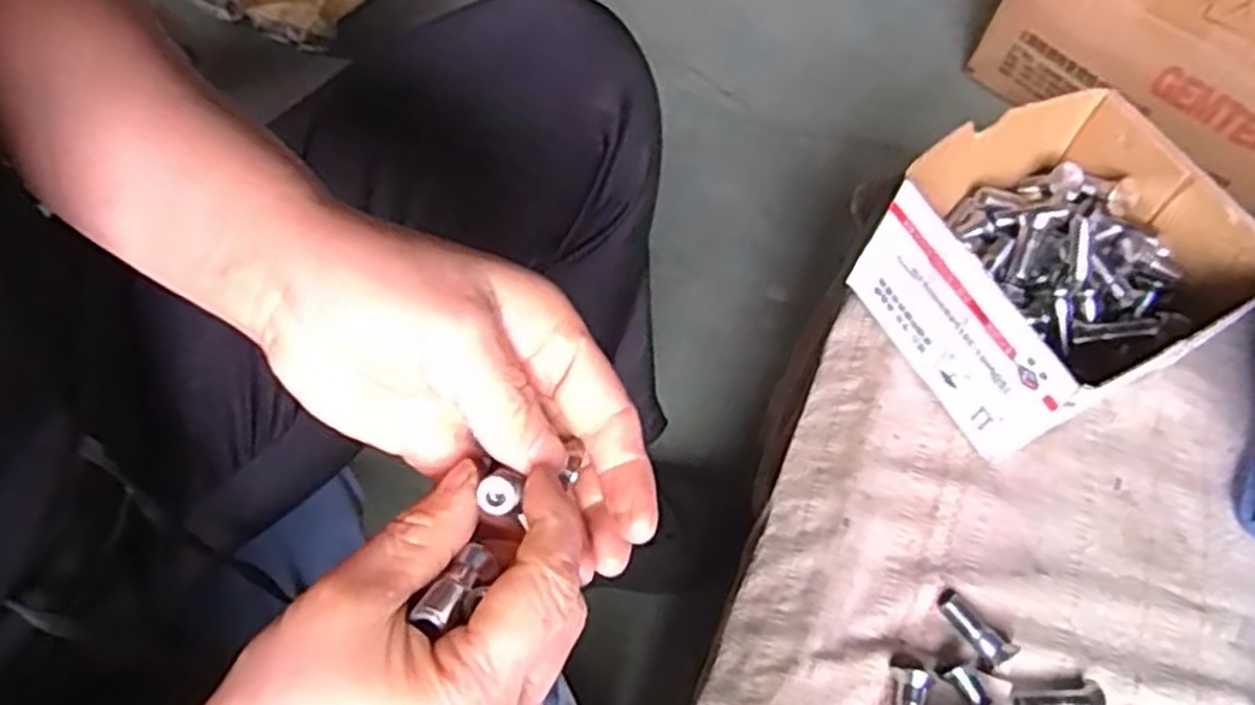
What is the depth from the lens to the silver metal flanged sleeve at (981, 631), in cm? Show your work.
Edge pixels: (936, 599), (1008, 662)
Physical span across the view ≈ 4.3 cm
Apparent span = √((1008 − 936)² + (662 − 599)²) = 96 px
Focal length ≈ 860 px
Depth = focal length × physical span ÷ apparent span = 860 × 4.3 ÷ 96 = 38.5 cm
